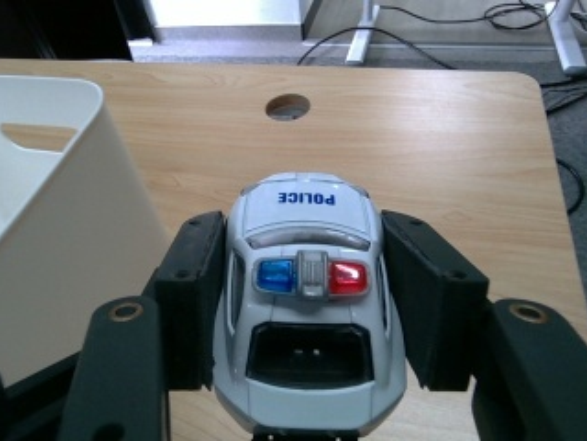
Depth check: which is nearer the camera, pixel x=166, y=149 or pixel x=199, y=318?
Pixel x=199, y=318.
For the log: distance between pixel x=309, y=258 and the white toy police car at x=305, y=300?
0.8 cm.
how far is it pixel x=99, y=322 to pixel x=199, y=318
1.7 cm.
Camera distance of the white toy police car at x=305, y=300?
7.8 cm.
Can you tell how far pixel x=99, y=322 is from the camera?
6.3 cm.
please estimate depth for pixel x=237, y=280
8.4 cm.
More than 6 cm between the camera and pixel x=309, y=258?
Yes.
